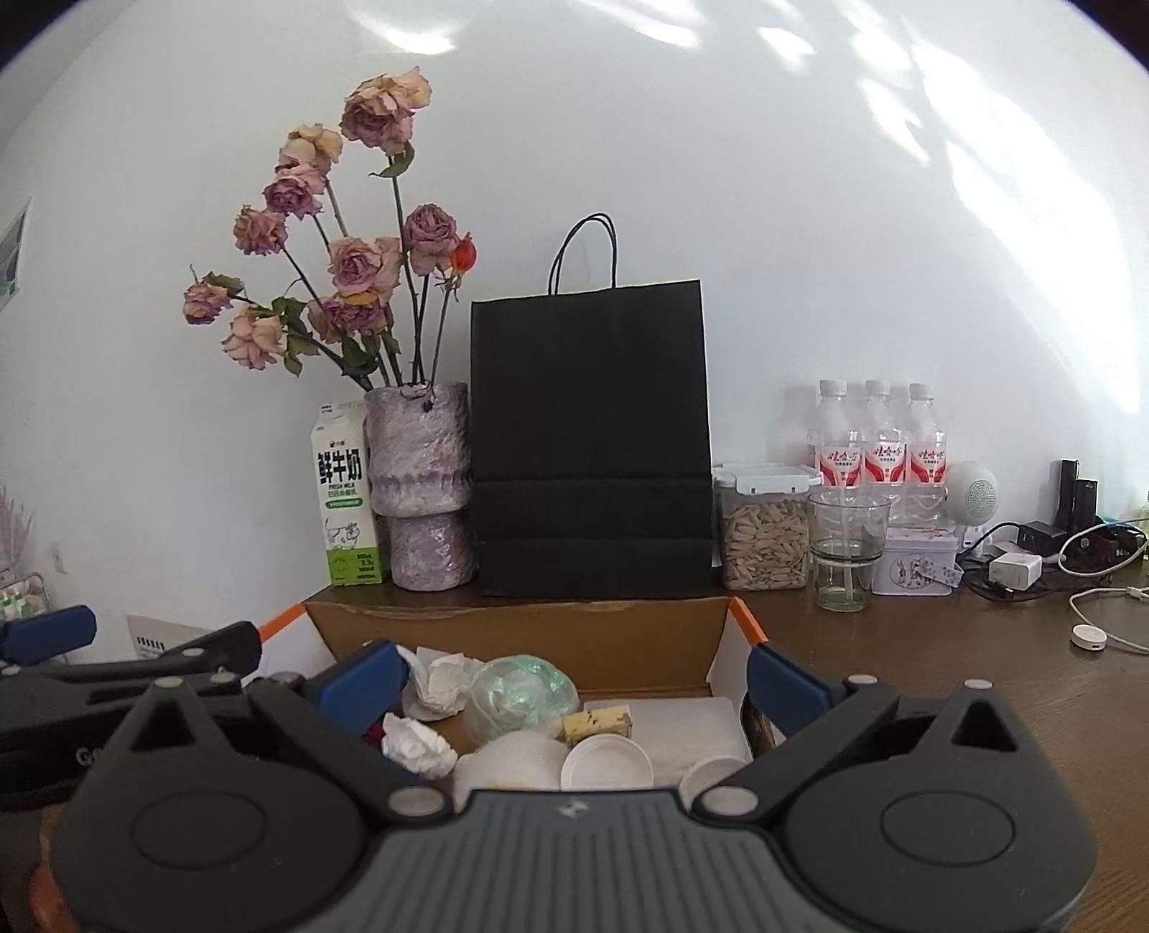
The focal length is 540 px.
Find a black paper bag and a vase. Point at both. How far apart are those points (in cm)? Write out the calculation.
Black paper bag: at (589, 446), depth: about 55.0 cm
Vase: at (424, 489), depth: about 58.3 cm
Difference across the image: about 18.8 cm
Depth difference = 58.3 - 55.0 = 3.3 cm
Total distance = sqrt(difference across the image^2 + depth difference^2) = sqrt(18.8^2 + 3.3^2) = 19.1 cm
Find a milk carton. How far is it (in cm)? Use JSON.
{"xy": [345, 496], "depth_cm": 62.7}
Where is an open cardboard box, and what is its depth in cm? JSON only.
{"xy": [525, 639], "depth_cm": 36.4}
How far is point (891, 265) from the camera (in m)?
0.537
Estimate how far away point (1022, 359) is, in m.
0.520
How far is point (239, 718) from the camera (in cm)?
7.1
